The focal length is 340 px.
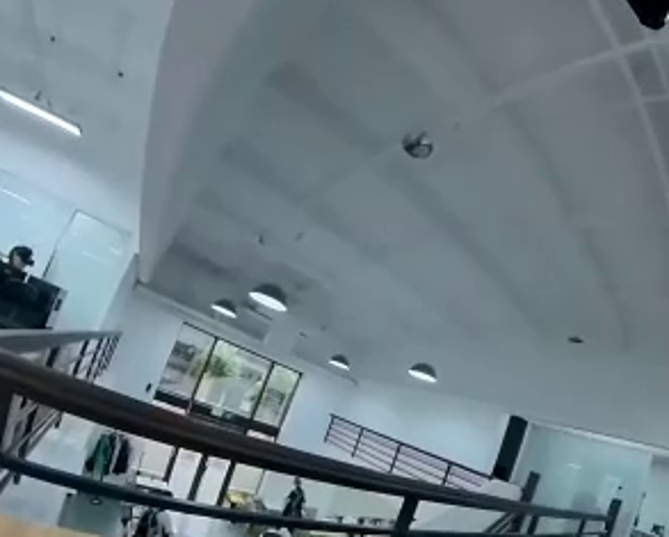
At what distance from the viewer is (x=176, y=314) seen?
7.428 metres

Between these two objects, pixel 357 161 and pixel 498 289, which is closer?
pixel 357 161

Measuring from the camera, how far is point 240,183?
5156mm

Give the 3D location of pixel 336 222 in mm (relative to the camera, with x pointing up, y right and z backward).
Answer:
(654, 29, -5122)

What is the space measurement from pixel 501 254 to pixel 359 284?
305.0 centimetres

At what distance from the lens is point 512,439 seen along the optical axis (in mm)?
5506

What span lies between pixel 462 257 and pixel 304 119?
254.7 centimetres

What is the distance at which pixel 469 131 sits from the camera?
285.7cm

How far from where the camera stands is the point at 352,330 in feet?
23.866

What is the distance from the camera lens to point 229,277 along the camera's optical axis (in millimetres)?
7532

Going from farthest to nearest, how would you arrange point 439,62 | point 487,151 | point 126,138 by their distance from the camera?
point 126,138, point 487,151, point 439,62

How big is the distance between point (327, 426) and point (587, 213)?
6.012 meters

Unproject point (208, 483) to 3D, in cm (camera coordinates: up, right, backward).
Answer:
(-464.6, -306.3, -669.9)

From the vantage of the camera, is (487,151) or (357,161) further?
(357,161)

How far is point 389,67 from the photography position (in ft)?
8.825

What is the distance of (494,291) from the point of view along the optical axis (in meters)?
4.866

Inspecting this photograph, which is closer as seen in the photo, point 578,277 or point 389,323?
point 578,277

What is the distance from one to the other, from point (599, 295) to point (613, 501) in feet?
9.575

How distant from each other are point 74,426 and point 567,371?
6.797m

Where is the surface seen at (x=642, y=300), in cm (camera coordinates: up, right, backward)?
(-12.5, 370.4, -327.3)

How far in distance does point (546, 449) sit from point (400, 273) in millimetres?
4541

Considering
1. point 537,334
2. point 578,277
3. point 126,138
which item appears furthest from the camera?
point 537,334

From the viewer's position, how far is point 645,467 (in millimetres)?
3815
